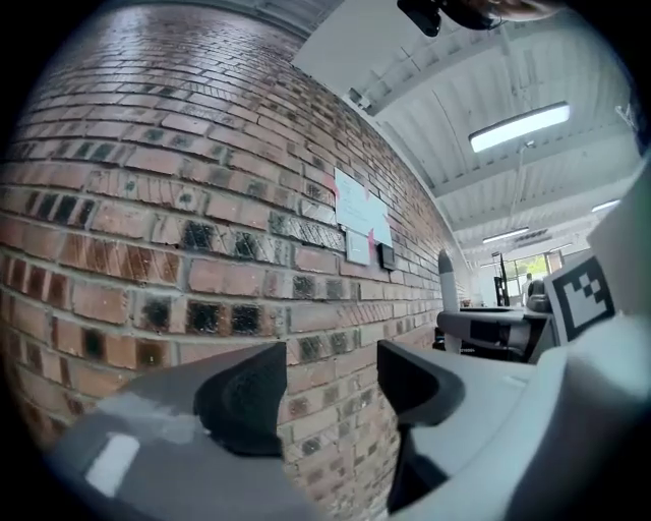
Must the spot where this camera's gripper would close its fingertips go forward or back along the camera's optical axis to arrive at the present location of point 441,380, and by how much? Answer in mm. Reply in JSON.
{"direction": "back", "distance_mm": 72}

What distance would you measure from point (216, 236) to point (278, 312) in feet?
0.537

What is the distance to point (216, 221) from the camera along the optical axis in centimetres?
21.4

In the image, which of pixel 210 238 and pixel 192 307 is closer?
pixel 192 307

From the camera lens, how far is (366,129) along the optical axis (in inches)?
30.19

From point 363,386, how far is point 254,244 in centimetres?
42.8

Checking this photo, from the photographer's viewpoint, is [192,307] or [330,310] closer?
[192,307]

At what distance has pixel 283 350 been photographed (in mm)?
89

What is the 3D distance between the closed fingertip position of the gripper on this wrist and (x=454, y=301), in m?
0.155

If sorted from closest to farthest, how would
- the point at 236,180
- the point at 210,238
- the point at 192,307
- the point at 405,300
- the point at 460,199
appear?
the point at 192,307, the point at 210,238, the point at 236,180, the point at 405,300, the point at 460,199

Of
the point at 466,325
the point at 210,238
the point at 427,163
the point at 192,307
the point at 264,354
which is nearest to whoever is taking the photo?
the point at 264,354

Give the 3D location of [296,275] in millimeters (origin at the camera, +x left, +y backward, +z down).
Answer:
(67, -292, 19)

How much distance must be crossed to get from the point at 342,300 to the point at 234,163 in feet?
1.241

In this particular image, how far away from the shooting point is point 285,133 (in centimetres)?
34.4

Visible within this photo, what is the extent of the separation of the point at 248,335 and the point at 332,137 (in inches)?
26.29

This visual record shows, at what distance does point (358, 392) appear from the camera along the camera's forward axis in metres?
0.327

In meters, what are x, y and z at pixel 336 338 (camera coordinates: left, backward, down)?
(-0.011, -0.320, 0.160)

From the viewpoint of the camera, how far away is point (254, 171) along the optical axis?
272mm

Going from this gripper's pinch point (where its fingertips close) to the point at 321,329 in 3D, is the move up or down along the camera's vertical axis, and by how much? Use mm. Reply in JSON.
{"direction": "down", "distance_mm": 78}

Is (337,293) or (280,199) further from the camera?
(337,293)

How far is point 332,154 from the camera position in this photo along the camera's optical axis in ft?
1.504

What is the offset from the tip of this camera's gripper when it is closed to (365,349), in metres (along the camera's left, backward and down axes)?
(-0.083, -0.263, 0.169)

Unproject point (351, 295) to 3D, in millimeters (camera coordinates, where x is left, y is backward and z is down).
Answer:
(-50, -378, 75)

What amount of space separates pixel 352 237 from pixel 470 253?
484.4cm

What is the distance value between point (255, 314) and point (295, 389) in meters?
0.160

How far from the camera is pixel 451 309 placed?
0.529 feet

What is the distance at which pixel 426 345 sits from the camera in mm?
658
